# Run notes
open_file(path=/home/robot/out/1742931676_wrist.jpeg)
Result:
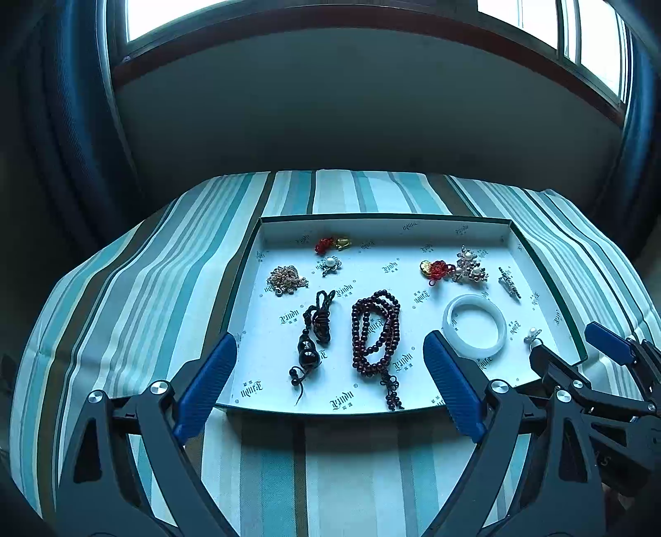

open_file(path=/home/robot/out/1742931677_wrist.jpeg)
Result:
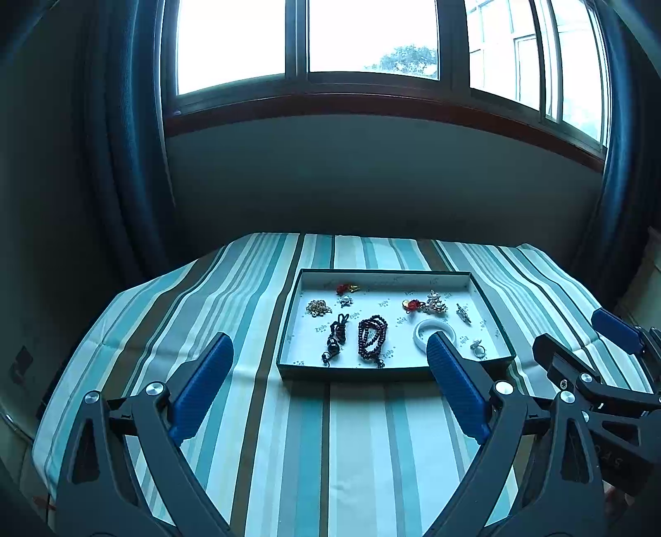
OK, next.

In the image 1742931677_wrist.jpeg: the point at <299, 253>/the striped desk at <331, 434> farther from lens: the point at <299, 253>
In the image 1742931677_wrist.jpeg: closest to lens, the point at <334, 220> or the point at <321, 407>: the point at <321, 407>
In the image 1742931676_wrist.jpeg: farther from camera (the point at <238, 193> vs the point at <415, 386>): the point at <238, 193>
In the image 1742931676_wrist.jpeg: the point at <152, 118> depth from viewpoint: 21.0 in
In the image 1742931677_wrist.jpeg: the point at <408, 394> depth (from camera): 11.1 in
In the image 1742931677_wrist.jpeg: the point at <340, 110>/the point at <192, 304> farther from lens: the point at <340, 110>
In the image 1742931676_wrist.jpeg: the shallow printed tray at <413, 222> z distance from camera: 11.3 in
